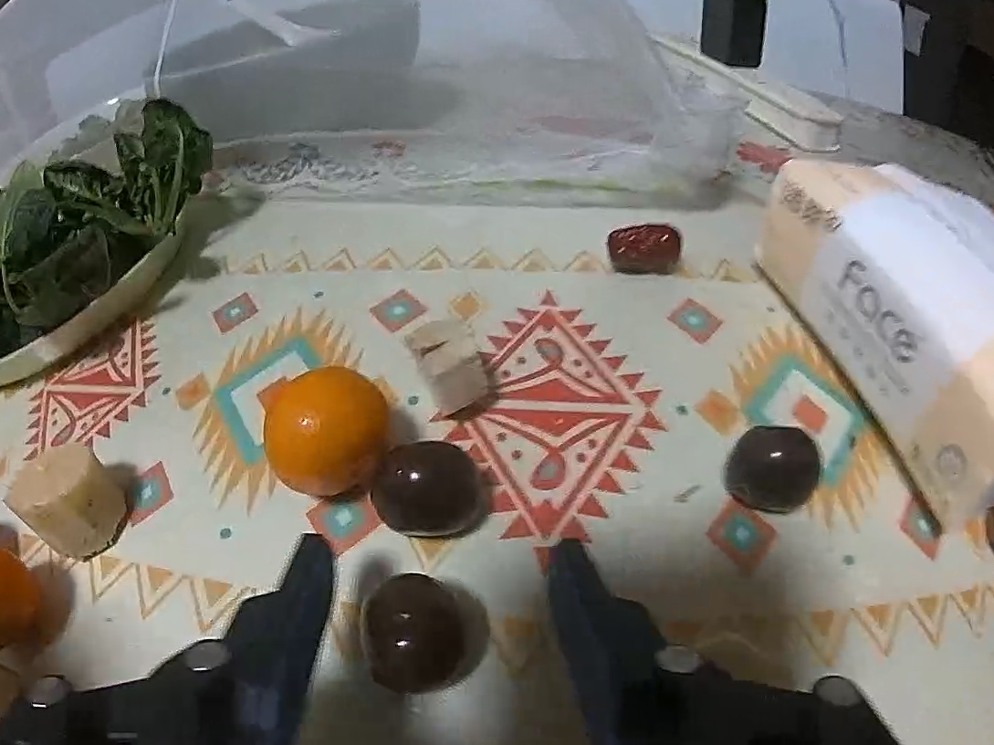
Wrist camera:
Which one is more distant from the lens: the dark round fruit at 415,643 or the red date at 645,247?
the red date
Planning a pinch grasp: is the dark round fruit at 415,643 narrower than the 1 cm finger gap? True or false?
false
